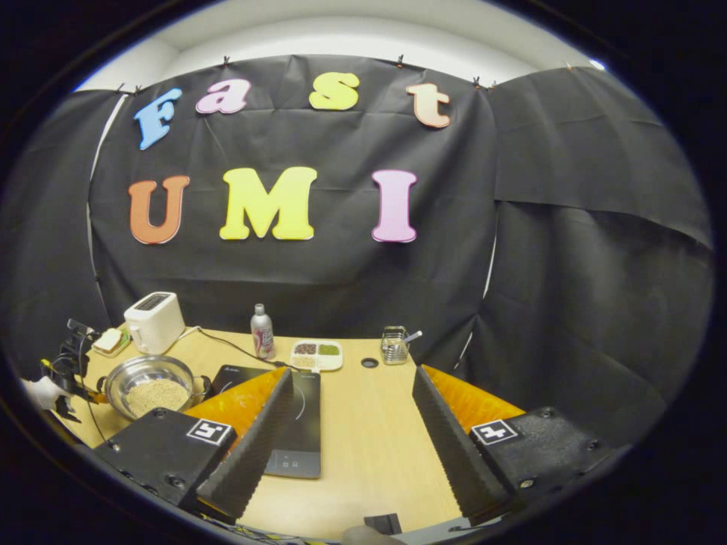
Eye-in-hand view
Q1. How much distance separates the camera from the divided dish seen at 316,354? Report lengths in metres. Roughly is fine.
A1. It's 0.69 metres away.

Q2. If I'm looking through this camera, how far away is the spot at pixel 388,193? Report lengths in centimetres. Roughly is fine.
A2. Roughly 81 centimetres.

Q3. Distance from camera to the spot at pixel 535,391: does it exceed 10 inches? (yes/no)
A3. Yes.

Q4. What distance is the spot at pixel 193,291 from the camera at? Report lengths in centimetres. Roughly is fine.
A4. 81 centimetres, roughly.

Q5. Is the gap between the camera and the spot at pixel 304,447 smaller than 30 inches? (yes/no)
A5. Yes.

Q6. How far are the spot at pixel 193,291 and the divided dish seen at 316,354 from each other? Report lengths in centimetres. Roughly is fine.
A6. roughly 59 centimetres

